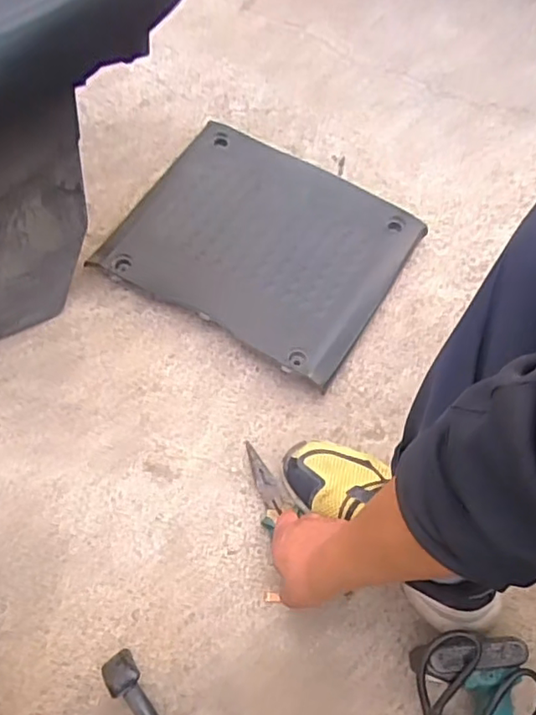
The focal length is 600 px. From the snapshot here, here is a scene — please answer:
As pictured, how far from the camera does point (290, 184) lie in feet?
2.877

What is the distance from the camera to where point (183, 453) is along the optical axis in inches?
27.67

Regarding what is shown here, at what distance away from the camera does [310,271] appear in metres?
0.811

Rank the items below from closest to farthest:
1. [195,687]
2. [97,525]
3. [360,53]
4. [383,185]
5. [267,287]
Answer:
[195,687] → [97,525] → [267,287] → [383,185] → [360,53]

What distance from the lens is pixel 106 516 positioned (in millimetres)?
659

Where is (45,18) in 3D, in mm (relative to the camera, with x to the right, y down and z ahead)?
(-176, -259, 543)

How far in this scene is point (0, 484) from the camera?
686mm

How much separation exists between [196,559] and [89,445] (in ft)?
0.634

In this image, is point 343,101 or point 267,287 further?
point 343,101

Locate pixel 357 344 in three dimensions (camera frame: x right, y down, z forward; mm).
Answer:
(115, -10, 786)

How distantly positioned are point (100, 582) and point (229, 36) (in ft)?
3.099

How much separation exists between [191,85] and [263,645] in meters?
0.882

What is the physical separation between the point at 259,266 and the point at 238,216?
0.079 m

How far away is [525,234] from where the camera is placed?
1.190 ft

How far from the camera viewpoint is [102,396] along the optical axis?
2.455ft

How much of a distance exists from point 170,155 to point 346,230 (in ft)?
1.042

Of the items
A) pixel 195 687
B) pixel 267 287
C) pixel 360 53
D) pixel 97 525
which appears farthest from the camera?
pixel 360 53

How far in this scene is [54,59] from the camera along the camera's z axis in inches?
22.74

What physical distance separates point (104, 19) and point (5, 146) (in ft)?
0.467

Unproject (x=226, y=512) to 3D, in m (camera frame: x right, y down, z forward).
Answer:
(-0.048, 0.180, 0.667)

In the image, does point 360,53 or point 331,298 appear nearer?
point 331,298

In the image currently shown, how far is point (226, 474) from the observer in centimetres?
69.0

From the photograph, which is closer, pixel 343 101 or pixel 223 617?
pixel 223 617
